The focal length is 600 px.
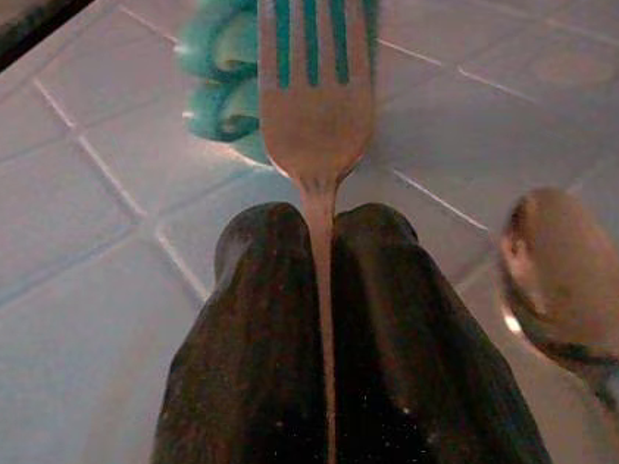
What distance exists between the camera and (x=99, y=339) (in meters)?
0.182

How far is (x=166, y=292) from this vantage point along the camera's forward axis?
0.199 m

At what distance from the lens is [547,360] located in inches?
6.86

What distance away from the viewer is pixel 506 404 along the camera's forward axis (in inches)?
2.52

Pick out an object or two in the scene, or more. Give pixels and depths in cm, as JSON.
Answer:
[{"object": "fork", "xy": [318, 128], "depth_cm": 11.1}, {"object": "spoon", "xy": [569, 288], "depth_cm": 17.9}]

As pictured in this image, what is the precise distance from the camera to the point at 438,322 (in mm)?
69

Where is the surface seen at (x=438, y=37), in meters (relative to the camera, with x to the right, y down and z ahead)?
(0.082, -0.125, 0.380)

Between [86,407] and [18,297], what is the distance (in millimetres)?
58

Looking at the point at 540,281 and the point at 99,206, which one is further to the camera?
the point at 99,206

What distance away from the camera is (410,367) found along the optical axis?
0.064 metres

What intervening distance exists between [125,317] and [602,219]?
17.2 centimetres

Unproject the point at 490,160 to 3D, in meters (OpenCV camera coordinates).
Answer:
(0.076, -0.031, 0.259)

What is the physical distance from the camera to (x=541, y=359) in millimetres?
174

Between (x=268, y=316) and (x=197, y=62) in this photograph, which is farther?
(x=197, y=62)

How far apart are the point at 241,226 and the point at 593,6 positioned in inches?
16.20

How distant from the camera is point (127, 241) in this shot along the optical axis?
0.723ft

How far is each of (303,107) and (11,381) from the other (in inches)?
4.89

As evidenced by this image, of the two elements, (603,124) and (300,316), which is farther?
(603,124)
